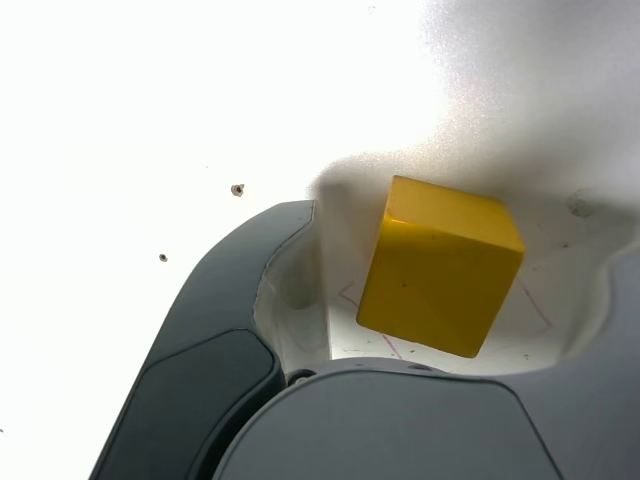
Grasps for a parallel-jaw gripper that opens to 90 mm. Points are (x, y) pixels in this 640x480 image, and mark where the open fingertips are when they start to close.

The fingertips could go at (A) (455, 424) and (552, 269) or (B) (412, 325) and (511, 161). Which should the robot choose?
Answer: B

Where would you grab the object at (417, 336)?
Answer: [[348, 224], [520, 272]]

